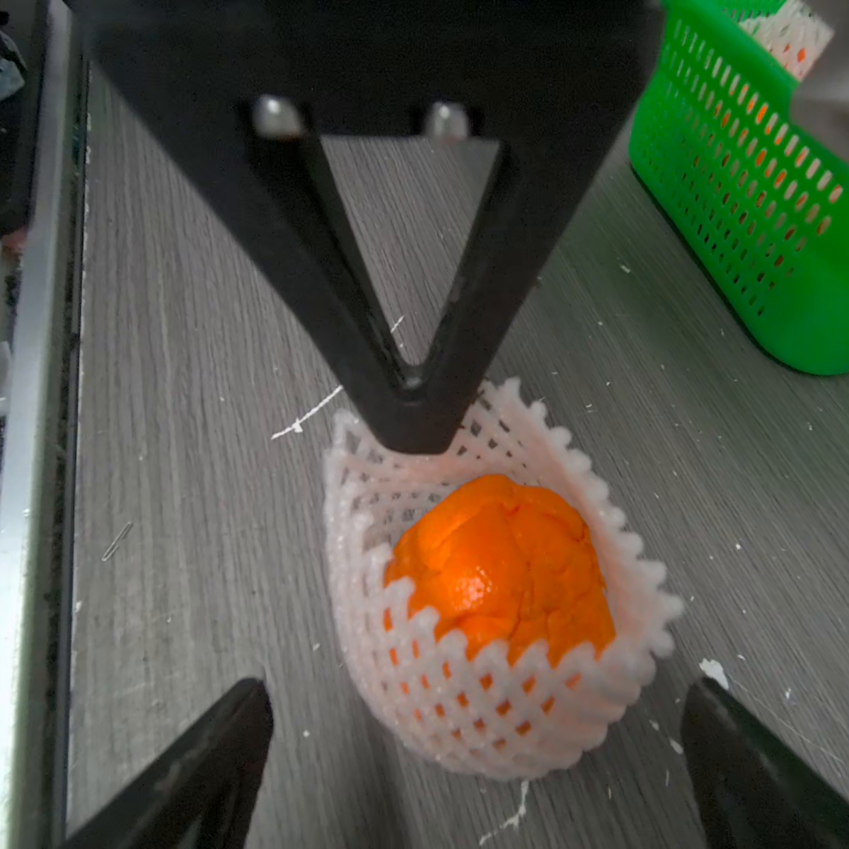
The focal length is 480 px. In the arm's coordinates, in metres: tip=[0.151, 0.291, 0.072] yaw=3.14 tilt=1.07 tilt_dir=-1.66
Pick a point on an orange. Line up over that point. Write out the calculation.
Orange: pixel (499, 559)
Spot straight below the gripper: (487, 699)
Offset right in the image ~ 0.002 m
Offset up in the image ~ 0.027 m
Image right, in the arm's axes = (cos(yaw), sin(yaw)) = (cos(3.14), sin(3.14)) = (-1.000, 0.002)
Image up, in the arm's axes = (-sin(yaw), cos(yaw)) = (-0.002, -1.000)
Move = offset right * image right + offset up * image up = 0.002 * (-1.000, 0.002) + 0.027 * (-0.002, -1.000) = (-0.002, -0.027) m
Target = tip + move = (0.151, 0.291) + (-0.002, -0.027) = (0.149, 0.264) m
Length of the move = sqrt((-0.002)**2 + (-0.027)**2) = 0.027 m
Lined up before the move (within 0.02 m)? 0.027 >= 0.02, so no
